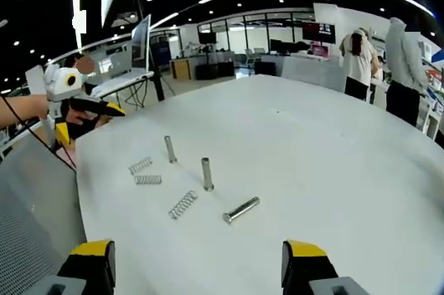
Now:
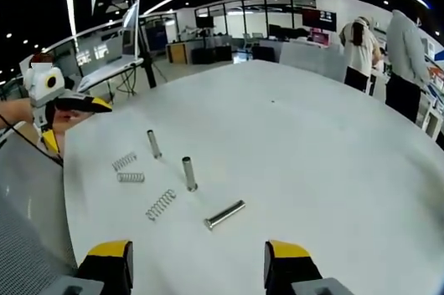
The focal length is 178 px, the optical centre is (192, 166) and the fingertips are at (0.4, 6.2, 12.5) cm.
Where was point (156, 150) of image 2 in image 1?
[172, 155]
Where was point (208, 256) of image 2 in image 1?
[228, 248]
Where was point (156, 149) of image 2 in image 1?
[172, 154]
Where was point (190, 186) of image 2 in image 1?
[207, 186]
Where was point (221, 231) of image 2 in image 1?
[239, 225]
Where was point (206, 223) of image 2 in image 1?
[225, 217]
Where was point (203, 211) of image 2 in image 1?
[221, 206]
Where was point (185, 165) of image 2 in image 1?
[204, 166]
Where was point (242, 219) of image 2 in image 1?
[258, 214]
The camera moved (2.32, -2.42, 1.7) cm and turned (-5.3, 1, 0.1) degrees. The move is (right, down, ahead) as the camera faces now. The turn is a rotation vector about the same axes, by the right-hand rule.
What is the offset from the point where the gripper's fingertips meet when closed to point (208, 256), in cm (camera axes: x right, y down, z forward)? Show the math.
In image 1: (228, 248)
Lens distortion: noticeable, but triangulation still works here
With the camera's turn undone = (228, 248) rotated by (5.3, -1, -0.1) degrees = (224, 229)
Parallax in y = 229 - 256 = -27 px
Pixels from centre = 229 - 166 = 63 px
Depth = (focal length * move down - pixels from centre * move ahead) / parallax = (178 * (-2.42) - 63 * 1.7) / (-27) = (-430.76 - 107.1) / (-27) = -537.86 / (-27) = 19.9 cm
Right of the camera ~ 2.0 cm
Down from the camera ~ 11.2 cm
From the fingertips = (right, down, depth) - fingertips = (2.0, 11.2, 19.9) - (0.4, 6.2, 12.5) = (1.6, 5.0, 7.4) cm
Between the fingers? no
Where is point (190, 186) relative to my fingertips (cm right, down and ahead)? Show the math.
In image 1: (207, 186)
Lens distortion: small
With the camera's turn undone = (207, 186) rotated by (5.3, -1, -0.1) degrees = (204, 169)
Parallax in y = 169 - 186 = -17 px
Pixels from centre = 169 - 166 = 3 px
Depth = (focal length * move down - pixels from centre * move ahead) / parallax = (178 * (-2.42) - 3 * 1.7) / (-17) = (-430.76 - 5.1) / (-17) = -435.86 / (-17) = 25.6 cm
Right of the camera = (x - centre x) * depth / focal length = (190 - 192) * 25.6 / 178 = -0.3 cm
Down from the camera = (y - centre y) * depth / focal length = (186 - 166) * 25.6 / 178 = 2.9 cm
From the fingertips = (right, down, depth) - fingertips = (-0.3, 2.9, 25.6) - (0.4, 6.2, 12.5) = (-0.7, -3.3, 13.1) cm
Between the fingers? no
